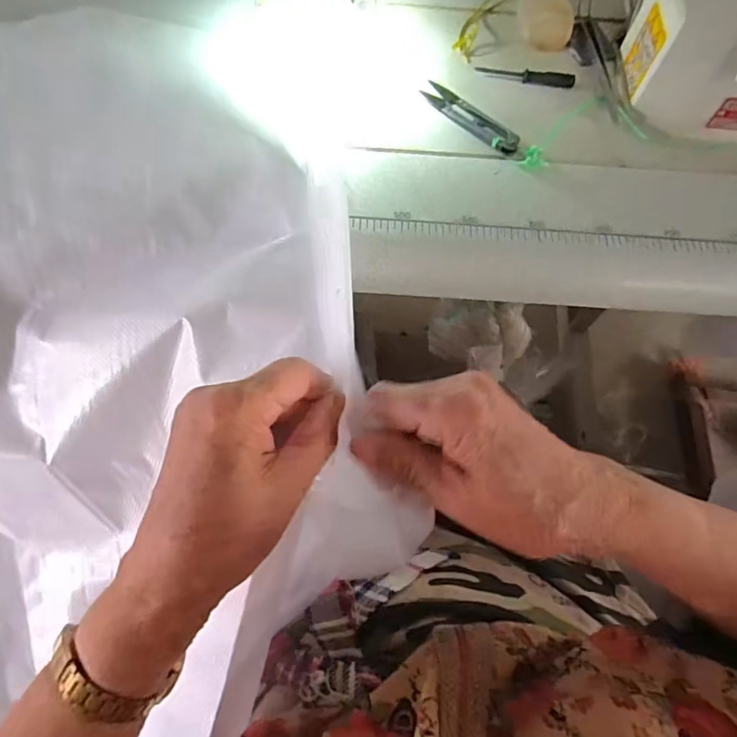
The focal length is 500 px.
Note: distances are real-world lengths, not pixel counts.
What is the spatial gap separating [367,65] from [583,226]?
0.222m

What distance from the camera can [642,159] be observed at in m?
0.391

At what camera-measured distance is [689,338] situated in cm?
84.8

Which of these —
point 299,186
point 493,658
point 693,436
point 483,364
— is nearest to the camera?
point 493,658

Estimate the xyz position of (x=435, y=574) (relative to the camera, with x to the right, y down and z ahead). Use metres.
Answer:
(0.045, 0.138, 0.337)

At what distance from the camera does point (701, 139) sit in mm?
394

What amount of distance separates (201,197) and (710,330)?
2.619 ft

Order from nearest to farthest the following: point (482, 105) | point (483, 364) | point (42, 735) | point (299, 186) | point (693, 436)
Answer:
point (42, 735) < point (299, 186) < point (482, 105) < point (483, 364) < point (693, 436)

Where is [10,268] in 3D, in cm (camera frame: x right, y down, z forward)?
(-25.0, -7.0, 35.2)

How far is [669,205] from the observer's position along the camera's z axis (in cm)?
36.3

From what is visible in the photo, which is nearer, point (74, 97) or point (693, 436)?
point (74, 97)

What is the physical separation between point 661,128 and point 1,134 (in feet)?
1.607

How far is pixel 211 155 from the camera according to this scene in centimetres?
35.1

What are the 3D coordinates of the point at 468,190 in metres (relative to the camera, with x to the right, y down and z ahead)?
(0.074, -0.132, 0.374)

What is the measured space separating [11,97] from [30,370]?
191mm

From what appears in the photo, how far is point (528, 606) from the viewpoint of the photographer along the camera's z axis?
0.317 metres

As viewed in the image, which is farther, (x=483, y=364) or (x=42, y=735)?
(x=483, y=364)

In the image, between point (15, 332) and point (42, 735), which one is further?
point (15, 332)

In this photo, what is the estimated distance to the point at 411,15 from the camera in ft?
1.462

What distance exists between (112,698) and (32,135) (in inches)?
13.91

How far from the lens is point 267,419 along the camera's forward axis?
0.210 m

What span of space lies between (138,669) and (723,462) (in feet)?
3.360

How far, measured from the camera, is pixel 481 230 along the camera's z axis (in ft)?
1.197
